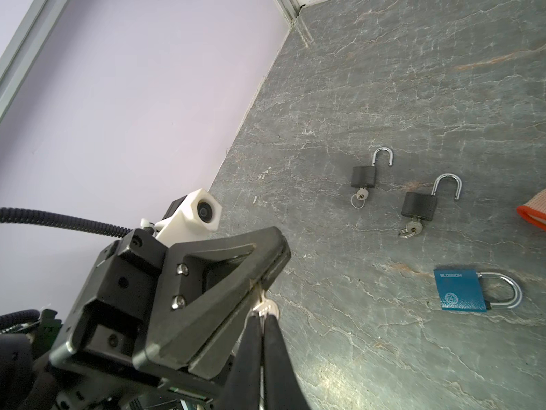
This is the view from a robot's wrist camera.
1. What depth does the camera see the blue padlock at (461,289) at? (in cm)
Approximately 24.2 cm.
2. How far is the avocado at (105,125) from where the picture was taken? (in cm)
This photo doesn't show any avocado.
3. From this vantage point, how far off is the spot at (50,112)? (in cm)
Looks like 37.8 cm.
4. Find a grey table and give the pixel.
(427,77)
